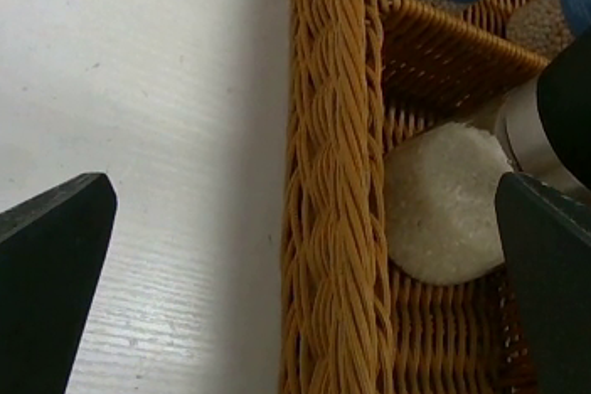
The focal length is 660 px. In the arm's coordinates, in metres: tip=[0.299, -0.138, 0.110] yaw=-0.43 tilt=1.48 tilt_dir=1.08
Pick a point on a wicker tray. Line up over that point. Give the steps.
Wicker tray: at (408, 388)
Going straight down, the gripper lands at: (152, 300)
Error right in the image ≈ 0.100 m
Error up in the image ≈ -0.019 m
Image right, in the arm's axes = (cos(yaw), sin(yaw)) = (cos(-0.43), sin(-0.43)) = (0.909, -0.417)
Image up, in the arm's axes = (-sin(yaw), cos(yaw)) = (0.417, 0.909)
Move = error right * image right + error up * image up = 0.100 * (0.909, -0.417) + (-0.019) * (0.417, 0.909) = (0.083, -0.059) m
Target = tip + move = (0.299, -0.138) + (0.083, -0.059) = (0.382, -0.197) m
Length of the move = sqrt(0.083^2 + (-0.059)^2) = 0.102 m
Lined up before moving (within 0.02 m)? 0.102 >= 0.02, so no
